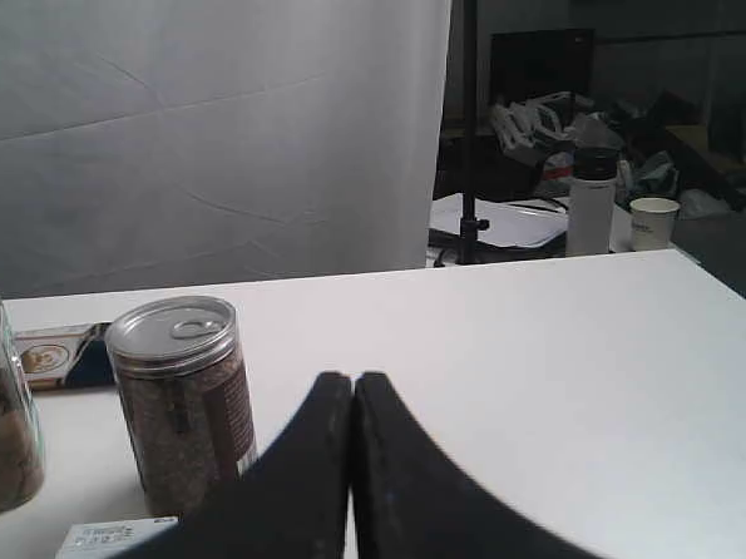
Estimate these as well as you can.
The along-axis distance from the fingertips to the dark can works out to 203 mm.
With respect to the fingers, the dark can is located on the left.
